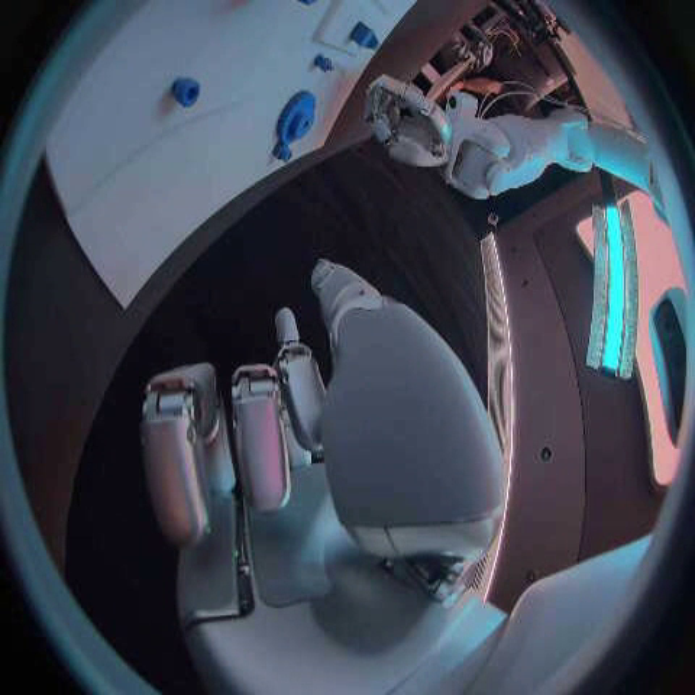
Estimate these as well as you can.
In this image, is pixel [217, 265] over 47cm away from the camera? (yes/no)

No

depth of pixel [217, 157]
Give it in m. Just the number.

0.125

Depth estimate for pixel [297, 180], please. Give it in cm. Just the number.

33.4

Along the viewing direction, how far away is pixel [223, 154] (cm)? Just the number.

12.9

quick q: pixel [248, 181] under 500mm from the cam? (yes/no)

Yes

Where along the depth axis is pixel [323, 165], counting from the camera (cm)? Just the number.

39.0

